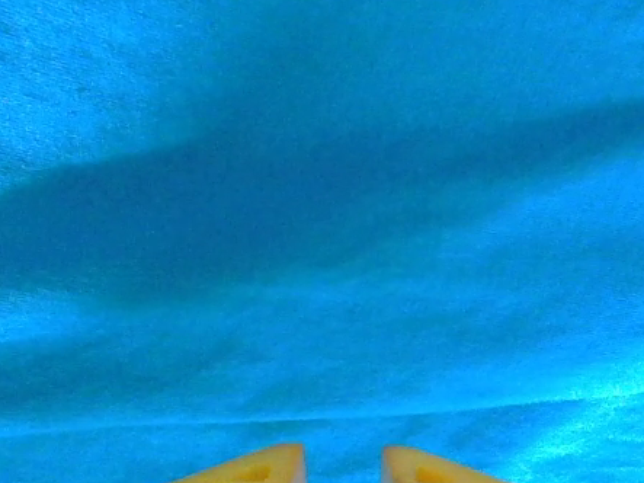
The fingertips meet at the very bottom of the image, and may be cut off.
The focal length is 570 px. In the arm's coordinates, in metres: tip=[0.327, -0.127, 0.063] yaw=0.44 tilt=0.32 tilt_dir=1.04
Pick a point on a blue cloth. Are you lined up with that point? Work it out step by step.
Blue cloth: at (226, 189)
Spot straight below the gripper: (293, 358)
Offset right in the image ≈ -0.013 m
Offset up in the image ≈ 0.040 m
Image right, in the arm's axes = (cos(yaw), sin(yaw)) = (cos(0.44), sin(0.44)) = (0.905, 0.426)
Image up, in the arm's axes = (-sin(yaw), cos(yaw)) = (-0.426, 0.905)
Move = offset right * image right + offset up * image up = -0.013 * (0.905, 0.426) + 0.040 * (-0.426, 0.905) = (-0.029, 0.031) m
Target = tip + move = (0.327, -0.127) + (-0.029, 0.031) = (0.298, -0.096) m
Length of the move = sqrt((-0.029)^2 + 0.031^2) = 0.042 m
Lined up (within 0.02 m)? 0.042 >= 0.02, so no
